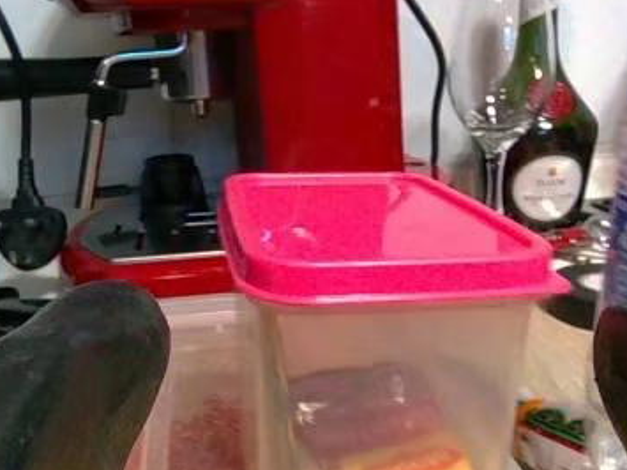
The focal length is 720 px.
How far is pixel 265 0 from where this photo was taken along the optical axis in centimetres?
40.6

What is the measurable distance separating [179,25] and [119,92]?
5.3 centimetres

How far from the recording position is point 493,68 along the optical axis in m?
0.65

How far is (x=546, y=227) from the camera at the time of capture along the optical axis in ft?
1.91

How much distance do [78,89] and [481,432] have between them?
40.5 cm

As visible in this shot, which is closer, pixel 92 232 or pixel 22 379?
pixel 22 379

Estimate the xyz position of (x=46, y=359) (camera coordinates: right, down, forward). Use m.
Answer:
(-0.027, 0.012, 0.072)

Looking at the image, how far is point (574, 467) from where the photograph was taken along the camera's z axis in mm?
235

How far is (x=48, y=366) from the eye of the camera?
71mm

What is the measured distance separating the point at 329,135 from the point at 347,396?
295 millimetres

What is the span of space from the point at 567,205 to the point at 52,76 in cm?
39.9

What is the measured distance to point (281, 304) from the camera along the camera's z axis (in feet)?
0.45

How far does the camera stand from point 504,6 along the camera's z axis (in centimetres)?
61.0

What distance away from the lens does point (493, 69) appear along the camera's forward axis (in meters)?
0.65

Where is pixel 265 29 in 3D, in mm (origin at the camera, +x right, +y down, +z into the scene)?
(-28, -117, 412)

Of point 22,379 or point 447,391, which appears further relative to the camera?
point 447,391

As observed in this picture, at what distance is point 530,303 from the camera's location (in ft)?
0.50

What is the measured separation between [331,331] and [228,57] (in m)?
0.36

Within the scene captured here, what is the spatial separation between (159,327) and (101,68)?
1.194 feet

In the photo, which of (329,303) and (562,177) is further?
(562,177)

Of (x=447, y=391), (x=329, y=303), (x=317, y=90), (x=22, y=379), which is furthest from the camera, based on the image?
(x=317, y=90)

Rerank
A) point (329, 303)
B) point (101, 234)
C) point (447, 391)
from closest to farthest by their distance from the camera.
1. point (329, 303)
2. point (447, 391)
3. point (101, 234)

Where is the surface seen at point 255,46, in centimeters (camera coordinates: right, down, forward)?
(-3.4, -10.8, 41.7)
